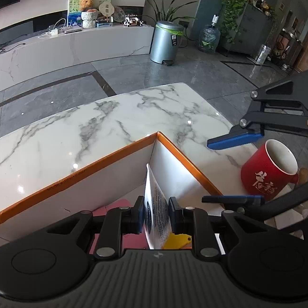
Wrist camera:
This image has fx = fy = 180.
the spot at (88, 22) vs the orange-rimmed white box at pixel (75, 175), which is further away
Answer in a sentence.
Comparing the spot at (88, 22) with the orange-rimmed white box at pixel (75, 175), the object at greater depth is the spot at (88, 22).
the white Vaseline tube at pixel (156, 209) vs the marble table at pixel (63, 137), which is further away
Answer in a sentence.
Comparing the white Vaseline tube at pixel (156, 209) with the marble table at pixel (63, 137), the object at greater depth is the marble table.
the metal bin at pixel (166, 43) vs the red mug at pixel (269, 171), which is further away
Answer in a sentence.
Comparing the metal bin at pixel (166, 43) with the red mug at pixel (269, 171), the object at greater depth is the metal bin.
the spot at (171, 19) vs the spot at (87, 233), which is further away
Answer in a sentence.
Comparing the spot at (171, 19) with the spot at (87, 233), the object at greater depth is the spot at (171, 19).
